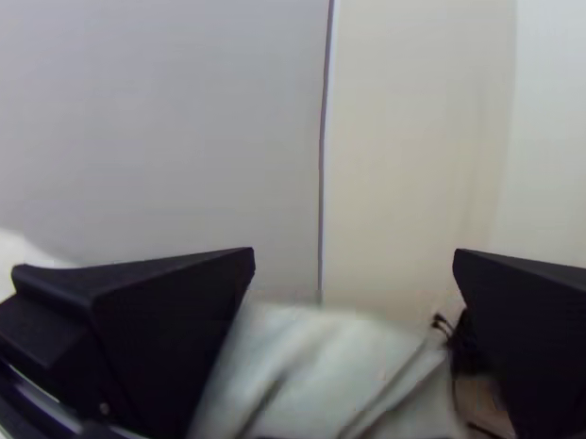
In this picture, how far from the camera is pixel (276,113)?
About 489 mm.
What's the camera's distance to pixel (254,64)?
Roughly 439 mm.
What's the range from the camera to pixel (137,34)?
Looks like 332 mm.
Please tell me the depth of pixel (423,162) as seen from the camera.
Somewhere near 746 mm.
